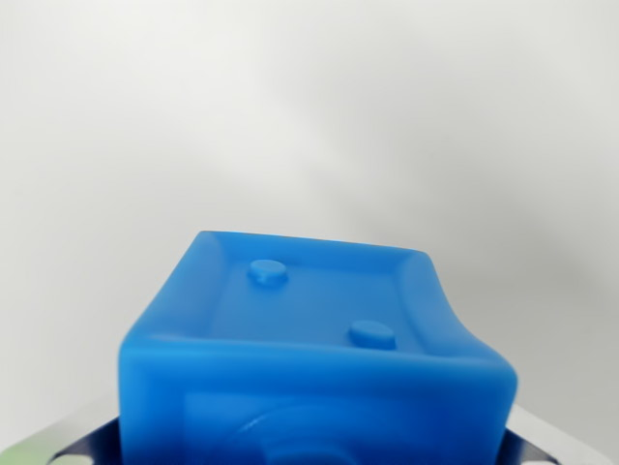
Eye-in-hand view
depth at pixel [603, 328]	26.7cm.
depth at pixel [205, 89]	23.0cm.
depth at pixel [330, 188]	24.4cm.
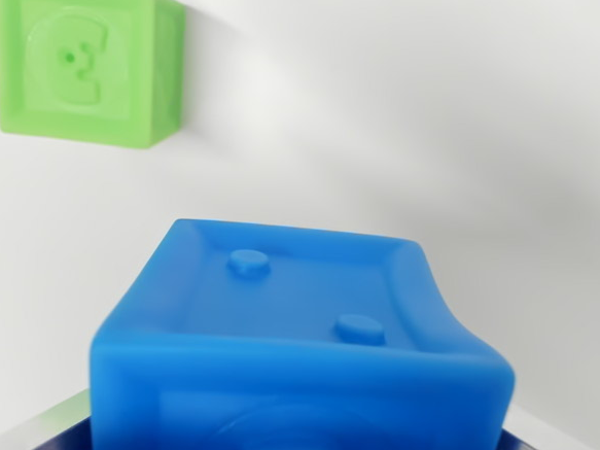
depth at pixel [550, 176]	24.7cm.
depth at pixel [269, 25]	22.8cm.
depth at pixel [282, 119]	23.9cm.
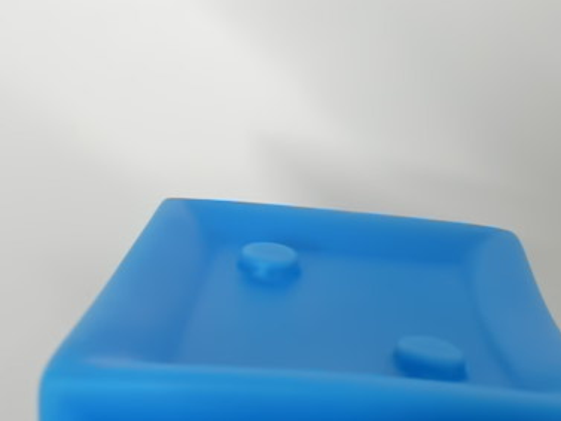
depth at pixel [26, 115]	16.6cm.
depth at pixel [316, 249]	10.5cm.
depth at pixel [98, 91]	16.4cm.
